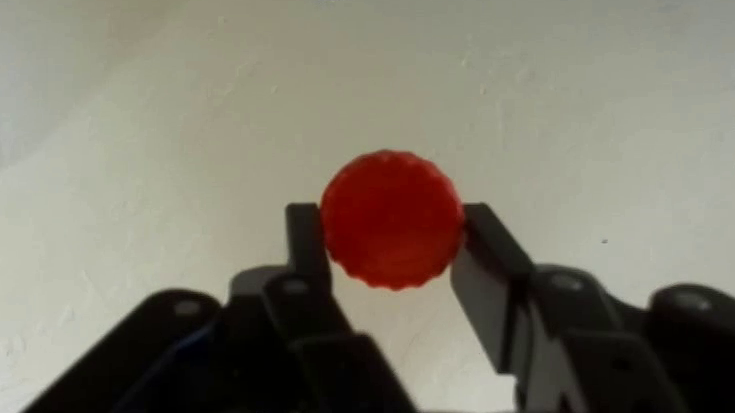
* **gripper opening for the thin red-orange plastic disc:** 2.9 centimeters.
